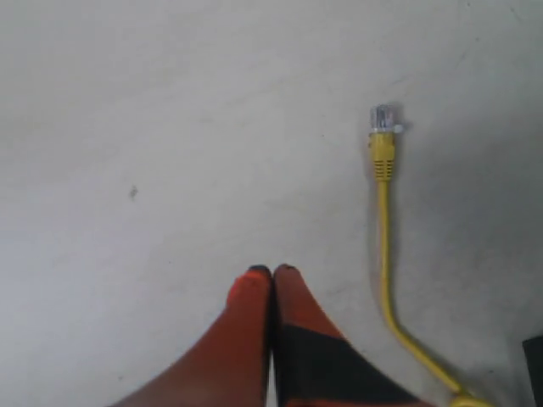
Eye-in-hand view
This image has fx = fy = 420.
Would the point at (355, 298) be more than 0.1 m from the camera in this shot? yes
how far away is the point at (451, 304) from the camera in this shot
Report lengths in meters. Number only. 0.227
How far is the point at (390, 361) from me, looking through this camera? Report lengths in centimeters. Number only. 22.2
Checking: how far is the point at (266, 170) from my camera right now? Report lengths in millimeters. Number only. 222
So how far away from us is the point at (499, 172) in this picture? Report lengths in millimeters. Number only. 233
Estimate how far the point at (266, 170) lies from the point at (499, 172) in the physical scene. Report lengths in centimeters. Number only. 12.9
